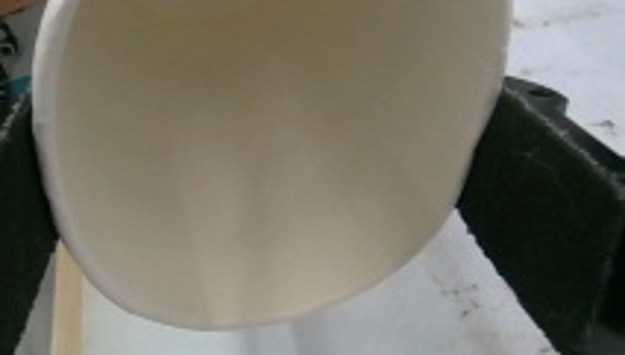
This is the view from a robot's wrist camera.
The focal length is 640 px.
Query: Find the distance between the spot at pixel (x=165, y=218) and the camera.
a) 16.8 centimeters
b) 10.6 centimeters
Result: b
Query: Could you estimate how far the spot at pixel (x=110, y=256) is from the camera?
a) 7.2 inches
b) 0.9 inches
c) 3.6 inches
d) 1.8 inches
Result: c
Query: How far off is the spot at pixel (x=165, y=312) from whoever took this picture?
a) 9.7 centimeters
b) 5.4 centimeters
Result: a
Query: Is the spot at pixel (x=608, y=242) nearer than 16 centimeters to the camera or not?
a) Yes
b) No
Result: a
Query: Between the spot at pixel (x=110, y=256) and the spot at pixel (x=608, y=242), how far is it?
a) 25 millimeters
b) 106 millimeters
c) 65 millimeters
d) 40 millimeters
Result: c
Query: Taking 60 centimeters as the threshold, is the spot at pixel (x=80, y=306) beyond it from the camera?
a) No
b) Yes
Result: a
